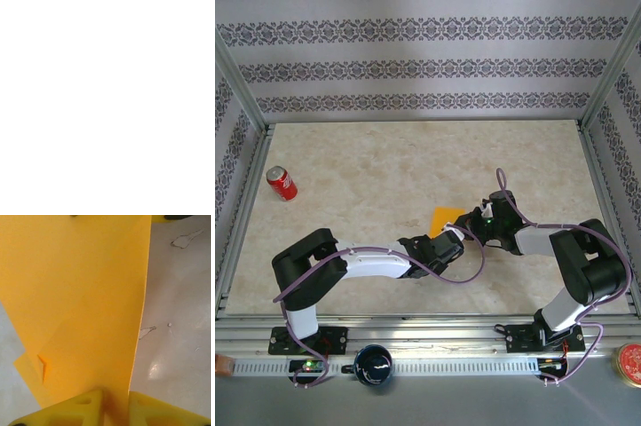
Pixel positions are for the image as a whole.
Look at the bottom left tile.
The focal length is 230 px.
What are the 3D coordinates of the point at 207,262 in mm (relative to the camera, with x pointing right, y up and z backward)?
(51, 29, -110)

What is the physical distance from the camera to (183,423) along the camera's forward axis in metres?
0.065

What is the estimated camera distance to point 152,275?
11.7 cm

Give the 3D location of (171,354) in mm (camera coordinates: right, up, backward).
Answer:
(32, -16, -109)

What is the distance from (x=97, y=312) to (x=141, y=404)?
1.68 inches

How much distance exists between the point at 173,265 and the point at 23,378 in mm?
103

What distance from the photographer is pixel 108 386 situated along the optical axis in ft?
0.330

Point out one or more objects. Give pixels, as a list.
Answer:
- paper (77, 283)

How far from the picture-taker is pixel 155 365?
110mm

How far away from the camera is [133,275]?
0.091m

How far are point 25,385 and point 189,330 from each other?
94 millimetres

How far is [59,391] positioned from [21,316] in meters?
0.043

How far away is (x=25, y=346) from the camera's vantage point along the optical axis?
0.383ft

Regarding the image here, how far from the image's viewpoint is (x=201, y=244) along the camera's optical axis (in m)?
0.112

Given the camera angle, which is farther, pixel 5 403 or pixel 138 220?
pixel 5 403

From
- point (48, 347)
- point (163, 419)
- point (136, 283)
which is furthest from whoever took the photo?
point (48, 347)

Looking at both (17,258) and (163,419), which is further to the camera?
(17,258)

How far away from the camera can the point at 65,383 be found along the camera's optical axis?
11.1cm
